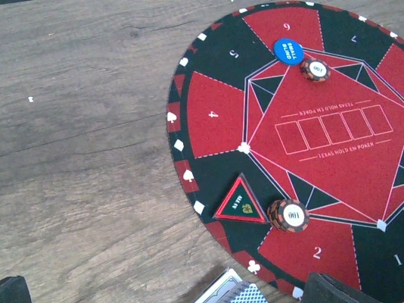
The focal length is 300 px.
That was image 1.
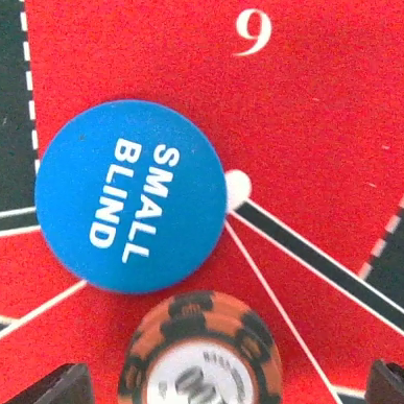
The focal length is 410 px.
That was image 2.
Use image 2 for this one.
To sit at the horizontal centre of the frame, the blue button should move right.
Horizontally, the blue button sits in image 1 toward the right.
